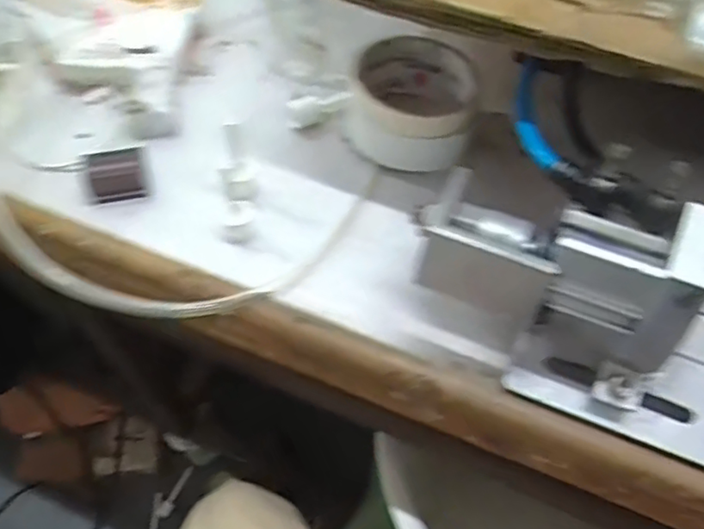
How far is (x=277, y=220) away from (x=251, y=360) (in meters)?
0.096

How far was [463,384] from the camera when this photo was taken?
32.7cm

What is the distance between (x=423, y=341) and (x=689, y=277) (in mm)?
143

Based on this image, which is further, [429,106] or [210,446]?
[210,446]

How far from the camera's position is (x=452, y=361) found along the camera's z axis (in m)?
0.344

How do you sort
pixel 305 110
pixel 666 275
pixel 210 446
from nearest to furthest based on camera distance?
1. pixel 666 275
2. pixel 305 110
3. pixel 210 446

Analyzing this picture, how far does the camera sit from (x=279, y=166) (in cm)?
41.4

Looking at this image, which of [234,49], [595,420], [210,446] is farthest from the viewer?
[210,446]

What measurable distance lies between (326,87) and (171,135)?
0.118 metres

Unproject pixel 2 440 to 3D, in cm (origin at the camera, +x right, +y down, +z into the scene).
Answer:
(-55.8, 28.1, 95.7)

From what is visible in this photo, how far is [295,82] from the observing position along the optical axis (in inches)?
17.98

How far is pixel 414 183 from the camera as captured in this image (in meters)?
0.408

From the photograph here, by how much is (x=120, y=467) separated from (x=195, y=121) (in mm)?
727

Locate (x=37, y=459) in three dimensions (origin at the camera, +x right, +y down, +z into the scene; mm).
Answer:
(-502, 311, 958)

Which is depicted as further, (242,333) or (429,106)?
(429,106)

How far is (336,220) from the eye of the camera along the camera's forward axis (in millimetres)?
391

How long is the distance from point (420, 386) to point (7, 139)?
32.8cm

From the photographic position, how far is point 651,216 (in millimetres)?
270

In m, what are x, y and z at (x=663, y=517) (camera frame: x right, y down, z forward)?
(0.177, 0.144, 0.341)

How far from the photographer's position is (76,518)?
0.978 meters

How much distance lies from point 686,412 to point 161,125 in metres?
0.367

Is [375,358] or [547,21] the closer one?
[547,21]

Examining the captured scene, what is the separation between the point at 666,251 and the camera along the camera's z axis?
10.46 inches
